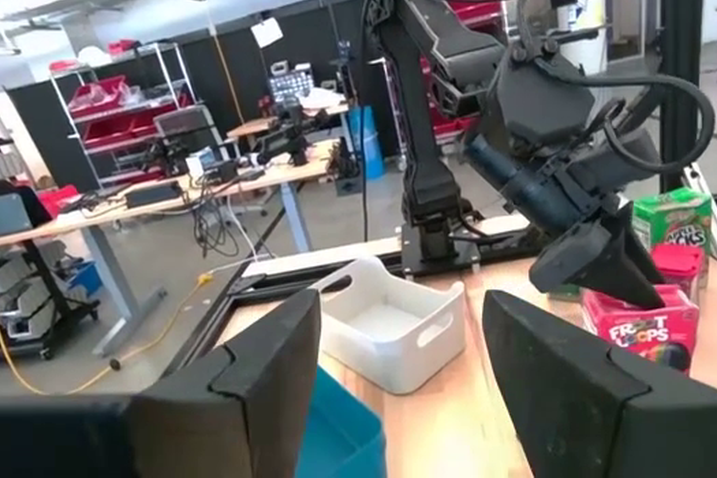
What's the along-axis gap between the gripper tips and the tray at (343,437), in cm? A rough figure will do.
approximately 26 cm
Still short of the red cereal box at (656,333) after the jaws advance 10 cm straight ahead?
yes
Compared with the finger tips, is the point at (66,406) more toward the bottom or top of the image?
bottom
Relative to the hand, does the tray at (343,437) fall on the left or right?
left
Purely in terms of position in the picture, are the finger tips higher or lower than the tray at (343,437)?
higher
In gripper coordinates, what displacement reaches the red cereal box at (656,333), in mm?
220 mm to the right, then 136 mm down, then 204 mm forward
